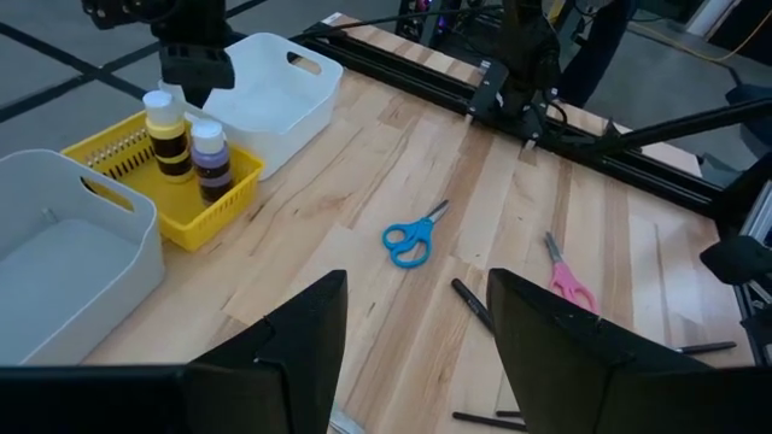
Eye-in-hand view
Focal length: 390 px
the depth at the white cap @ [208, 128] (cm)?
Its depth is about 35.3 cm.

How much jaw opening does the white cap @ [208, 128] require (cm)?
2.6 cm, roughly.

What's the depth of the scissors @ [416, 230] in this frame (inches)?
The camera is 17.9 in from the scissors @ [416, 230].

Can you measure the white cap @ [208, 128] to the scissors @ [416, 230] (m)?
Roughly 0.241 m.

